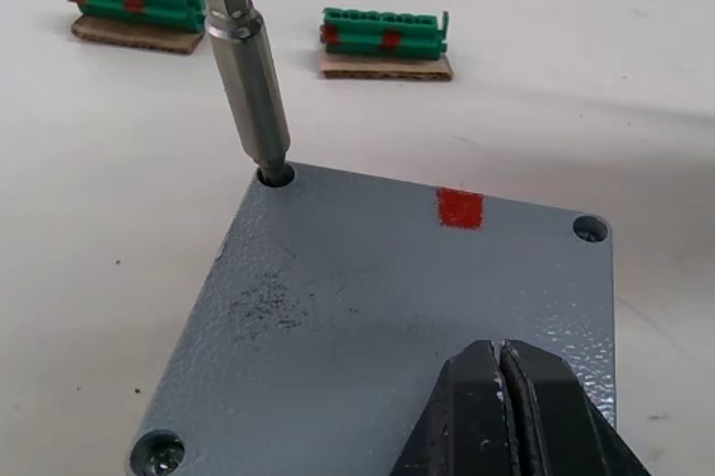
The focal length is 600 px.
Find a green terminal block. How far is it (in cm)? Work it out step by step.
Location: (351, 30)
Opposite edges: (321, 31), (444, 36)
Span in the image = √((444 − 321)² + (36 − 31)²) = 123 px
Physical span ≈ 4.6 cm
Depth = focal length × physical span ÷ span in the image = 600 × 4.6 ÷ 123 = 22.4 cm
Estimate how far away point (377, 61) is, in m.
0.225
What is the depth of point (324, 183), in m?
0.120
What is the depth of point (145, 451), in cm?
9.1
